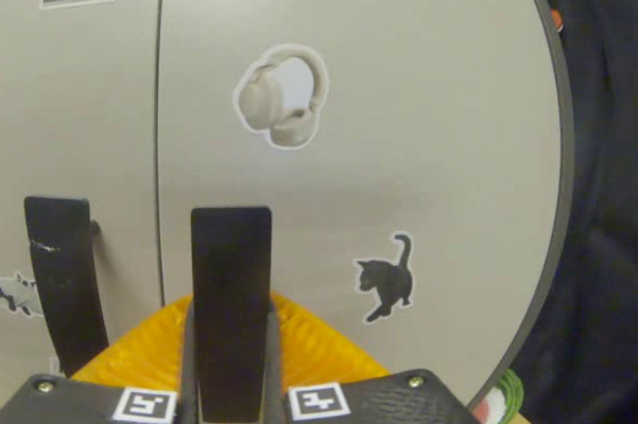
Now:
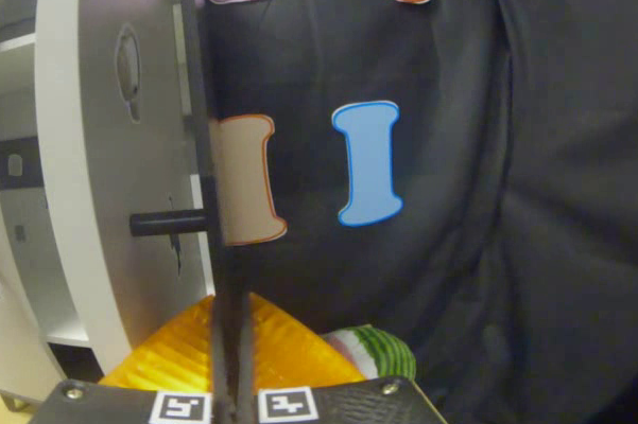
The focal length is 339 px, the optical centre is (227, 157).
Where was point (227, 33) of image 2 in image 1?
hidden
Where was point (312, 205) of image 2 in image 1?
hidden
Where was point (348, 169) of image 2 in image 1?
hidden
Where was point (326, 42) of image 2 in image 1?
hidden
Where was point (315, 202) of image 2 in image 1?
hidden
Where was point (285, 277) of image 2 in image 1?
hidden
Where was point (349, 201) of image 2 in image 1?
hidden
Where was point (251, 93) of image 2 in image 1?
hidden
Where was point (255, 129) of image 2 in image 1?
hidden
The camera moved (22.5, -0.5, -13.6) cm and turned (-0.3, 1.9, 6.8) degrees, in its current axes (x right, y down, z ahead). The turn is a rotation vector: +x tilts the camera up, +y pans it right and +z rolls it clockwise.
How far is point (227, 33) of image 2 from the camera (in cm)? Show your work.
Same point in image 1: hidden, so can't triangulate
Estimated depth ~ 63.1 cm
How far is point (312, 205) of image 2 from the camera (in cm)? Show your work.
Same point in image 1: hidden, so can't triangulate
Estimated depth ~ 65.6 cm
